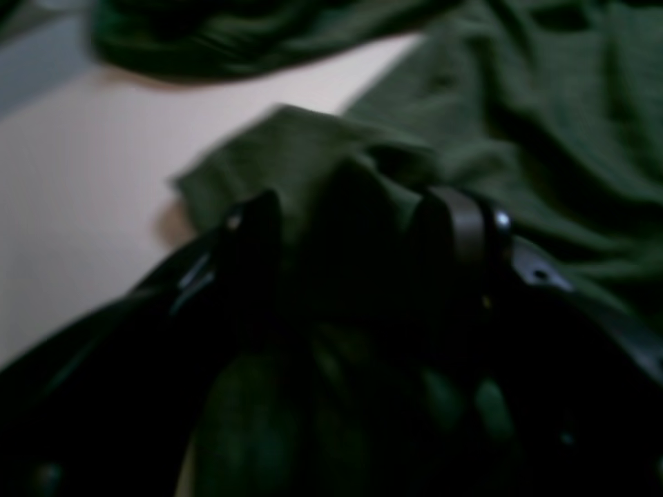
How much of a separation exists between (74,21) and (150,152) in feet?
0.49

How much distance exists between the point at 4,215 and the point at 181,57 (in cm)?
11.5

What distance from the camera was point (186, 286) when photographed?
78mm

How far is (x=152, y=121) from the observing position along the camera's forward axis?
197mm

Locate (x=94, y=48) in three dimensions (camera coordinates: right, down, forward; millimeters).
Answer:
(-140, -119, 236)

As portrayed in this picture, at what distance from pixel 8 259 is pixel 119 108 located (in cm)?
9.1

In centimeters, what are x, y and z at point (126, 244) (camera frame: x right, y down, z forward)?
(-8.3, -0.2, 16.1)

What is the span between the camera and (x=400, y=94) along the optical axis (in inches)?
6.46

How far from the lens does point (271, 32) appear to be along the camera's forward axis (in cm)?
20.2

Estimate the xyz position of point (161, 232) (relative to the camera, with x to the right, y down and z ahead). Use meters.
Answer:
(-0.069, -0.007, 0.160)

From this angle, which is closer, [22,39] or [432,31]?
[432,31]

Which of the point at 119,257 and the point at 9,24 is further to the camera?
the point at 9,24

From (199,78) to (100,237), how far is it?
99mm

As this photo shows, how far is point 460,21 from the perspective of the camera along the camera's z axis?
18.5 centimetres

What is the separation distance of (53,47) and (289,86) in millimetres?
168

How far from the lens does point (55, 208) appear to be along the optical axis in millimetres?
179

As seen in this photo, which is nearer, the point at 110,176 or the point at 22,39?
the point at 110,176

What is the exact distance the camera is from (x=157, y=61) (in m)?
0.22

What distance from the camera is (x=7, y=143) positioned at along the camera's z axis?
210 mm

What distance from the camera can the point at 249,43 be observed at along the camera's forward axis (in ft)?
0.66
